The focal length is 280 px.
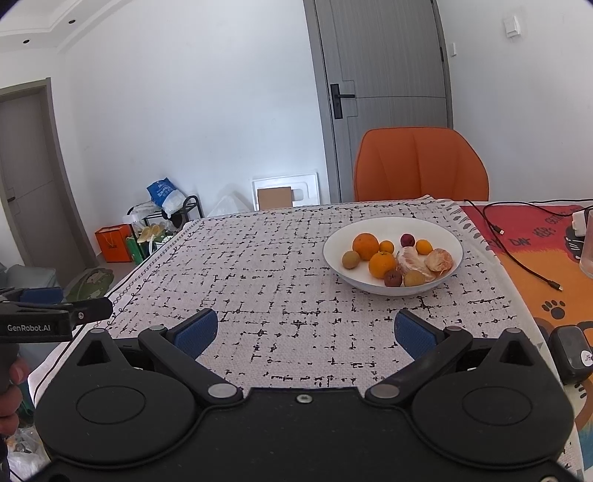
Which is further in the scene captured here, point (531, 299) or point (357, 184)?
point (357, 184)

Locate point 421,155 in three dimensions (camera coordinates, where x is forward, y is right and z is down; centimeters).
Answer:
(85.8, 40.4, -30.8)

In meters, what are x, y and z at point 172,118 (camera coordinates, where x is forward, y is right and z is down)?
(1.760, -0.991, -0.953)

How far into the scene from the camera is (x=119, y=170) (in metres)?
1.990

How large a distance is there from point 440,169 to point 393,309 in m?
0.716

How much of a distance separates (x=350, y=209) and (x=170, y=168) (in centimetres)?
184.1

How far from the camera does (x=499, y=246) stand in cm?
41.1

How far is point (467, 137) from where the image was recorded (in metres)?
1.375

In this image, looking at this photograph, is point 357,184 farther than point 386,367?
Yes

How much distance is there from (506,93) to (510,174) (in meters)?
0.376

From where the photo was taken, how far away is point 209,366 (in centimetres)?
27.7

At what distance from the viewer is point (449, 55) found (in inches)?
50.61

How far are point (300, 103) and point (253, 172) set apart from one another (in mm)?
594

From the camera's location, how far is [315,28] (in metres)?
1.377

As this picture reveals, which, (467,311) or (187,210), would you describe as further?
(187,210)

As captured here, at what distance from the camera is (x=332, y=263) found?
37.9 centimetres

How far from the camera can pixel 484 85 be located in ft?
3.317

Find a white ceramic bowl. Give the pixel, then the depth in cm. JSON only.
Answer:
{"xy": [341, 243], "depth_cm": 43.9}
